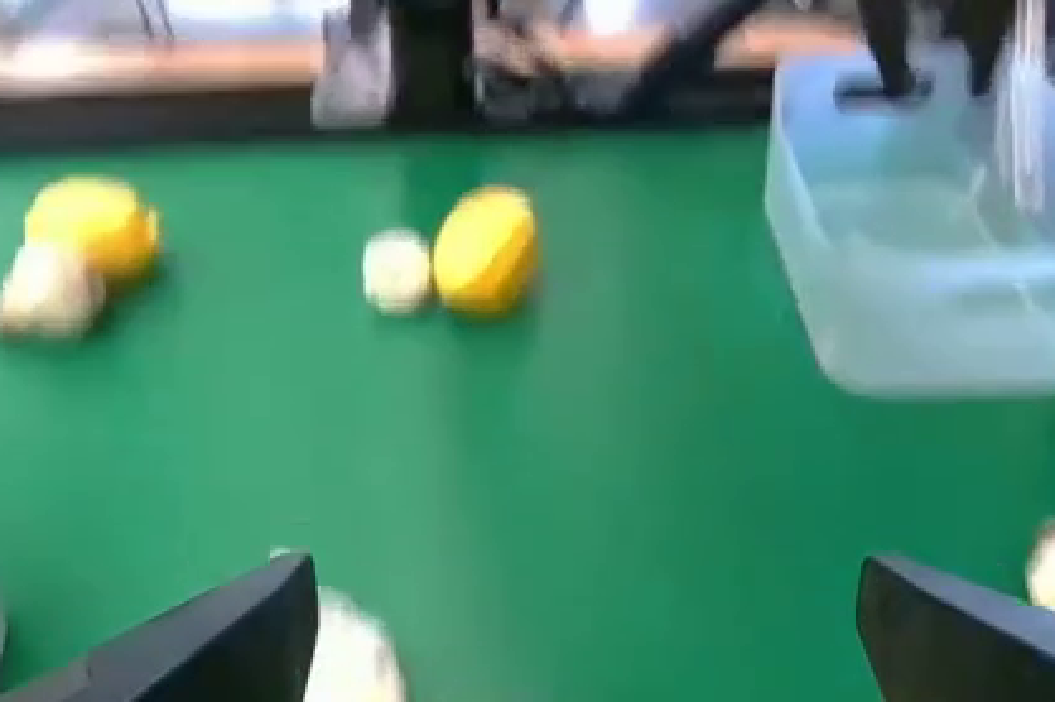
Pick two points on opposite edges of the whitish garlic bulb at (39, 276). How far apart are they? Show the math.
Actual size ≈ 4.6 cm
Edges: (39, 243), (39, 334)
Size in pixels = 334 - 243 = 91 px
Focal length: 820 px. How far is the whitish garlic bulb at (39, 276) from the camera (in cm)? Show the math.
Distance from the camera = focal length · actual size / size in pixels = 820 · 4.6 / 91 = 41.5 cm
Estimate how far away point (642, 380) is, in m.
0.404
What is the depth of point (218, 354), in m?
0.421
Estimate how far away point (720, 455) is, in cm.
37.0
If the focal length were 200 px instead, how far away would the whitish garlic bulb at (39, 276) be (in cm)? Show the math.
Distance from the camera = focal length · actual size / size in pixels = 200 · 4.6 / 91 = 10.1 cm
